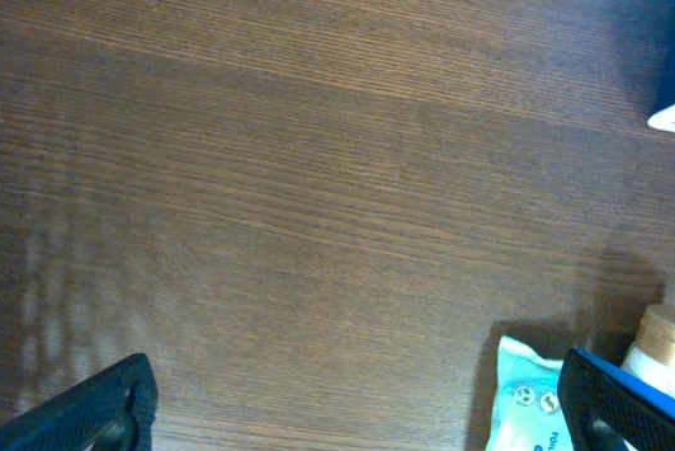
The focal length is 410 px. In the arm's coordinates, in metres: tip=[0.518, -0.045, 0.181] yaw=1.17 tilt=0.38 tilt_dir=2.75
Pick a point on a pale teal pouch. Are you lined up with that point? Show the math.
Pale teal pouch: at (529, 430)
Where the gripper would land: (360, 256)
Gap right in the picture ~ 0.112 m
Gap up in the picture ~ -0.109 m
Picture right, in the arm's axes = (cos(yaw), sin(yaw)) = (cos(1.17), sin(1.17)) = (0.390, 0.921)
Picture up, in the arm's axes = (-sin(yaw), cos(yaw)) = (-0.921, 0.390)
Move = gap right * picture right + gap up * picture up = 0.112 * (0.390, 0.921) + (-0.109) * (-0.921, 0.390) = (0.144, 0.061) m
Target = tip + move = (0.518, -0.045) + (0.144, 0.061) = (0.662, 0.016) m
Length of the move = sqrt(0.144**2 + 0.061**2) = 0.156 m
Lined up (within 0.02 m)? 0.156 >= 0.02, so no
